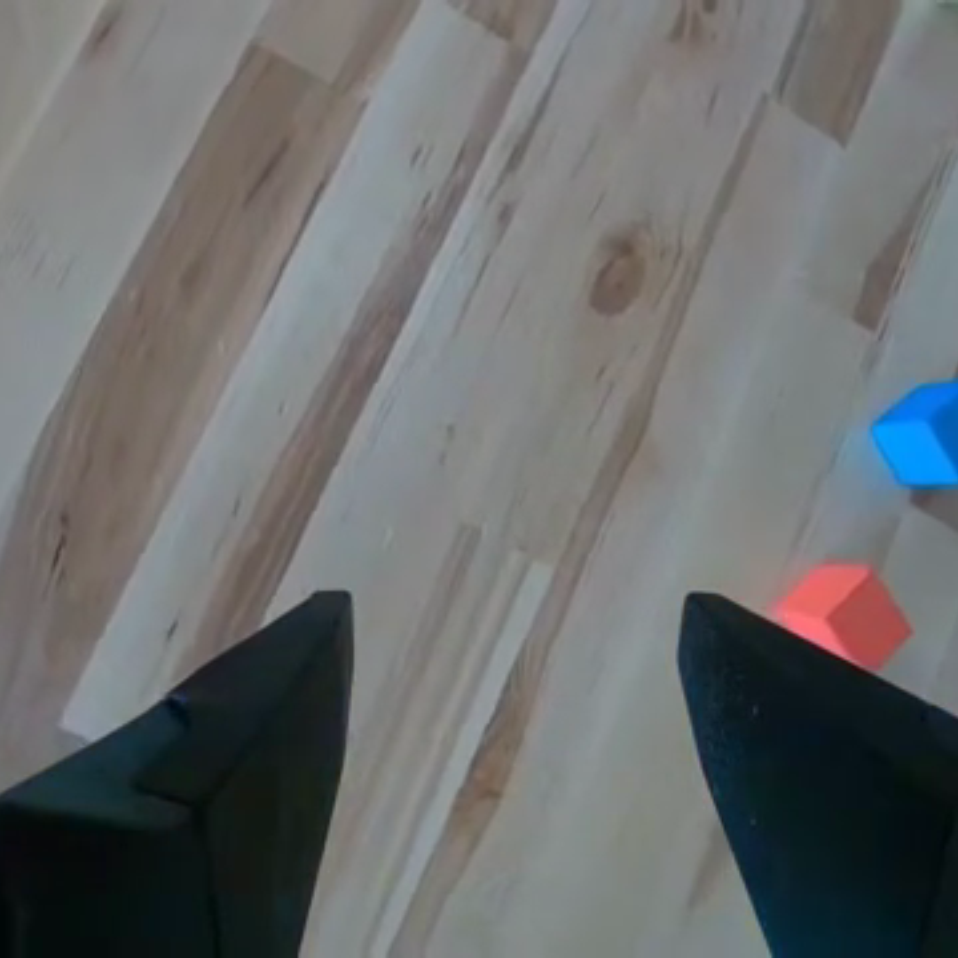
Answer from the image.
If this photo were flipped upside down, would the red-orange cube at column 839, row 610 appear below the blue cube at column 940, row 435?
no

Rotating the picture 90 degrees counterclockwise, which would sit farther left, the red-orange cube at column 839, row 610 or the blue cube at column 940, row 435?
the blue cube

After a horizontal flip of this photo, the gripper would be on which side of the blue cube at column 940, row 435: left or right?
right

